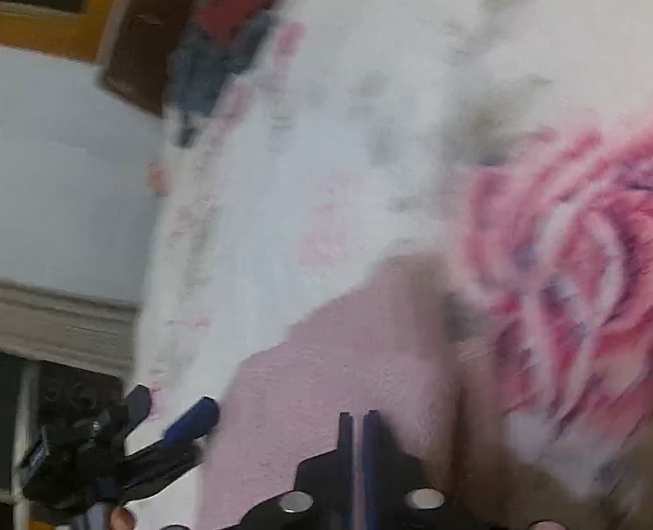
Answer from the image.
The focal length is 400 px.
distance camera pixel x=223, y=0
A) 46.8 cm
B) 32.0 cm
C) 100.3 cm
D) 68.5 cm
C
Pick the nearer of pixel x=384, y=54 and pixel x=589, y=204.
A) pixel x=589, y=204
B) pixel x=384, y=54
A
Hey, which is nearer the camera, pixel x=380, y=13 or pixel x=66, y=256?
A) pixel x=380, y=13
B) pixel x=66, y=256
A
